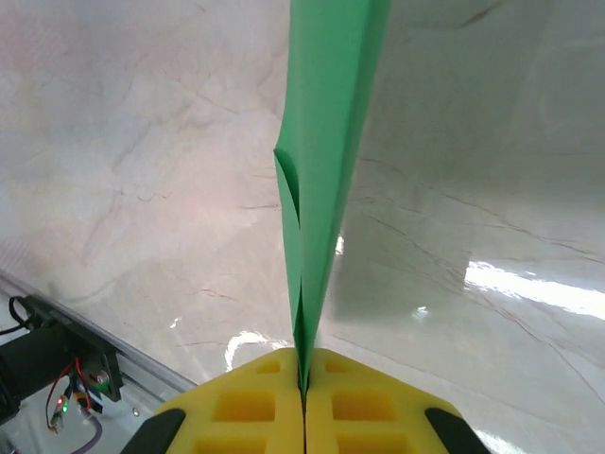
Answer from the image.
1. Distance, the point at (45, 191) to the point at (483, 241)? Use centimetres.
roughly 37.9 centimetres
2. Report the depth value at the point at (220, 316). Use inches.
roughly 9.8 inches
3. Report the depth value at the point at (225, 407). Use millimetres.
roughly 67 millimetres
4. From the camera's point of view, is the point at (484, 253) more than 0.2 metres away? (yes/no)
no
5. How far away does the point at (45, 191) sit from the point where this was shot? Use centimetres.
roughly 35.1 centimetres
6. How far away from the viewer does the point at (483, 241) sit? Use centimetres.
roughly 13.8 centimetres
